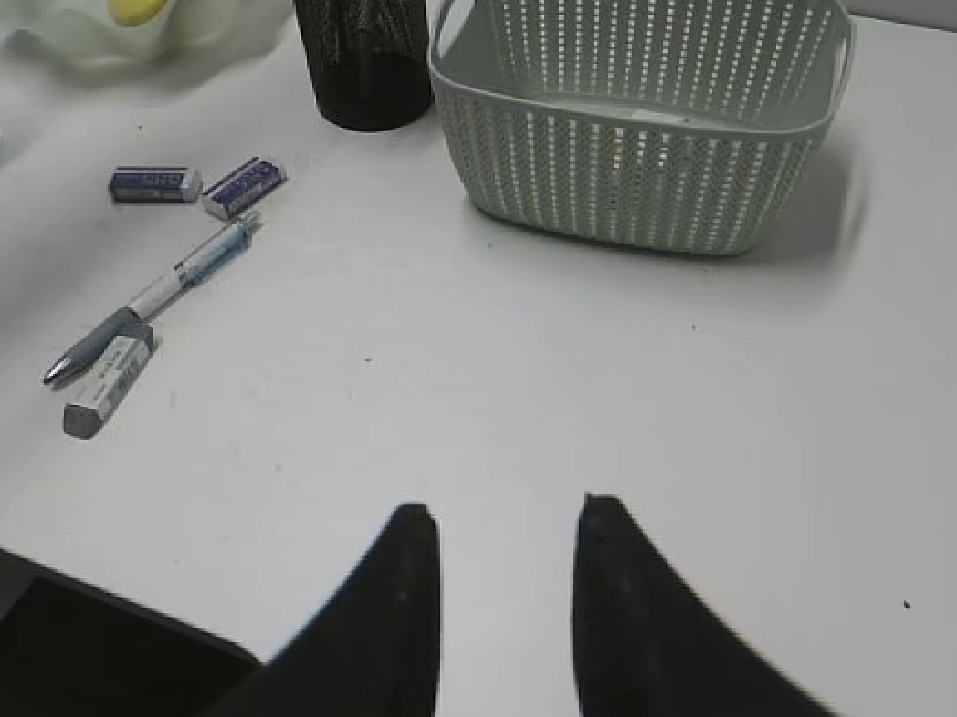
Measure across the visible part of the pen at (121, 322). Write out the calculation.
Real span ≈ 14.3 cm
Edges: (44, 381), (260, 219)
Apparent span = √((260 − 44)² + (381 − 219)²) = 270 px
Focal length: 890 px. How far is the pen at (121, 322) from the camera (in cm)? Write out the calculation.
Distance from the camera = focal length × real span / apparent span = 890 × 14.3 / 270 = 47.1 cm
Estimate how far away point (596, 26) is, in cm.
53.6
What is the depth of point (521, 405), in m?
0.422
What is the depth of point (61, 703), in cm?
101.3
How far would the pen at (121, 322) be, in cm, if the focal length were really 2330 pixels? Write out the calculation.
Distance from the camera = focal length × real span / apparent span = 2330 × 14.3 / 270 = 123.4 cm
